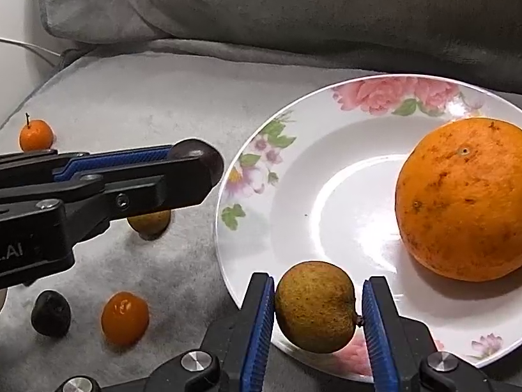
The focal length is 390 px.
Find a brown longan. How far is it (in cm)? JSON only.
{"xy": [316, 307], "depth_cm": 11.2}
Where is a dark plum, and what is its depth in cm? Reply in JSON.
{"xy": [50, 313], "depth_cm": 17.9}
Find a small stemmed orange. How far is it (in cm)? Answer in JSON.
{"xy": [36, 133], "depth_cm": 31.2}
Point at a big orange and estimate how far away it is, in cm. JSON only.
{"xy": [476, 198], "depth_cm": 13.5}
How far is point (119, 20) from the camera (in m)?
0.388
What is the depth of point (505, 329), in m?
0.130
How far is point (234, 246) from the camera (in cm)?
17.9
